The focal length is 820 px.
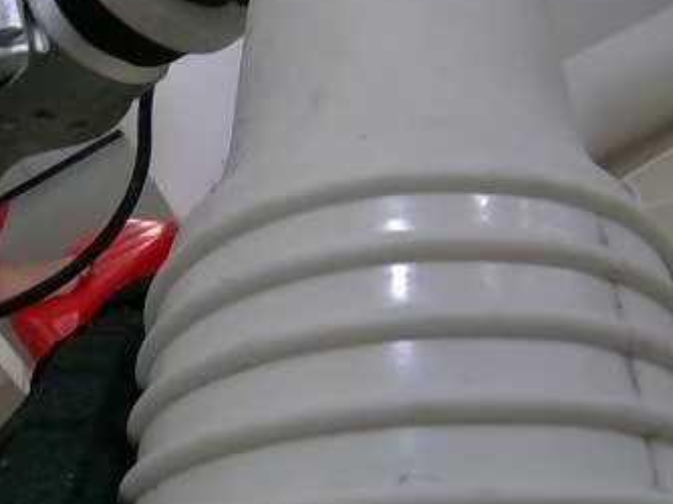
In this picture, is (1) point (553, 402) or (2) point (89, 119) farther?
(2) point (89, 119)

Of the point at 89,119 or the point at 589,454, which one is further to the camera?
the point at 89,119

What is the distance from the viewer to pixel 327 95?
0.219ft

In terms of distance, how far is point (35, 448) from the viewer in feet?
0.217

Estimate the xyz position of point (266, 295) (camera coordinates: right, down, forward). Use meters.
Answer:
(-0.005, 0.003, 0.061)

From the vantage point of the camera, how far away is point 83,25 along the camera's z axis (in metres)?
0.196

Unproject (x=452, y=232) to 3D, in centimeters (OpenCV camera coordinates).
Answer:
(0.8, -0.1, 5.8)

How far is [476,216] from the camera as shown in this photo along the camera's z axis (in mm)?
60

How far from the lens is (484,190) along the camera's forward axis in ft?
0.198

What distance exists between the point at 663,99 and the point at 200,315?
9.97 inches

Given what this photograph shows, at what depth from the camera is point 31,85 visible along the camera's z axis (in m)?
0.209

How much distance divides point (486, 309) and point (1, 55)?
0.582 ft

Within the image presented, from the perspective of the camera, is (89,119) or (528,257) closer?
(528,257)

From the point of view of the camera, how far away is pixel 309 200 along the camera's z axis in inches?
2.40

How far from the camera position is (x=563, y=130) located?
6.8 cm

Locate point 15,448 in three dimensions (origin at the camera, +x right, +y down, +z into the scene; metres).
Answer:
(-0.026, 0.016, 0.066)

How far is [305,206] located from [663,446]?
31mm

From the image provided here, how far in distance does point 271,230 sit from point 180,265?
0.036ft

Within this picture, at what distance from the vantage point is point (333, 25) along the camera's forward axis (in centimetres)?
7.0

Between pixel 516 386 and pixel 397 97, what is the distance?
0.080 feet

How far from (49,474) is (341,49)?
0.042 m
